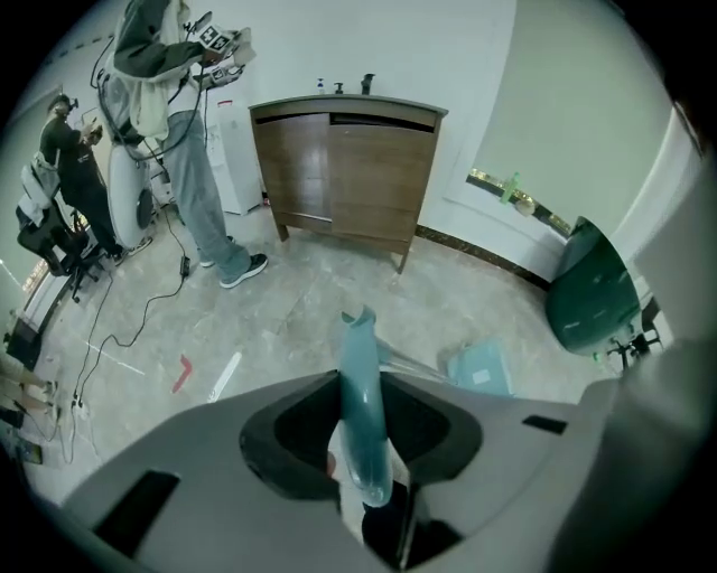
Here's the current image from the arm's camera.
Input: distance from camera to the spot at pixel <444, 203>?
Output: 991 mm.
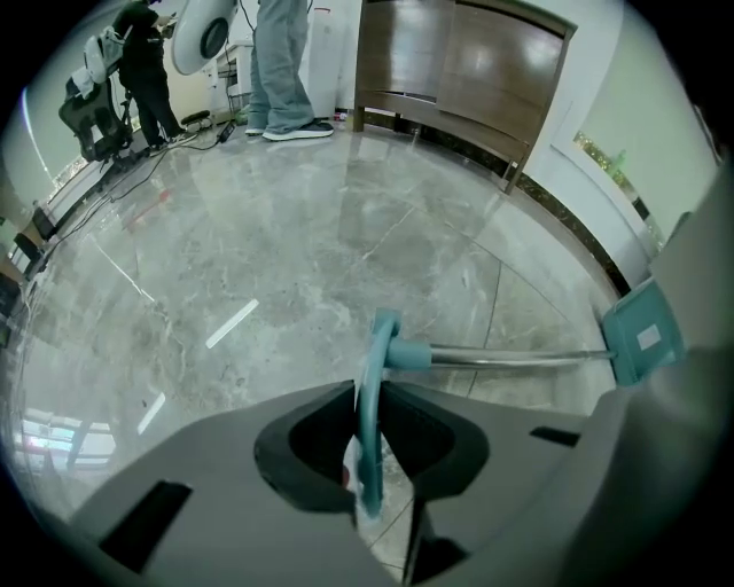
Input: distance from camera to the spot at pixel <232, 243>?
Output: 189 mm.
